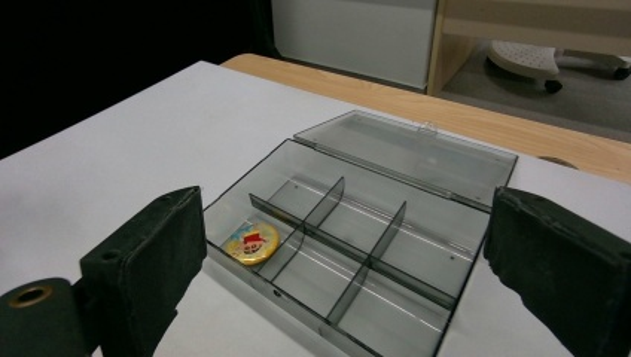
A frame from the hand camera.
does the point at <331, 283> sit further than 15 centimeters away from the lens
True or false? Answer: true
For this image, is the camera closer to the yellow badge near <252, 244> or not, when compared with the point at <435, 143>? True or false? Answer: true
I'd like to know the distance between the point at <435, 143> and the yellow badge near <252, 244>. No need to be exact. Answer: approximately 22 centimeters
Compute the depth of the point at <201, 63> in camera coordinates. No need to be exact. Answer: approximately 56 centimeters
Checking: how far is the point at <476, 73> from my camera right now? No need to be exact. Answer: approximately 167 centimeters
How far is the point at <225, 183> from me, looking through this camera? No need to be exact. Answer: approximately 33 centimeters
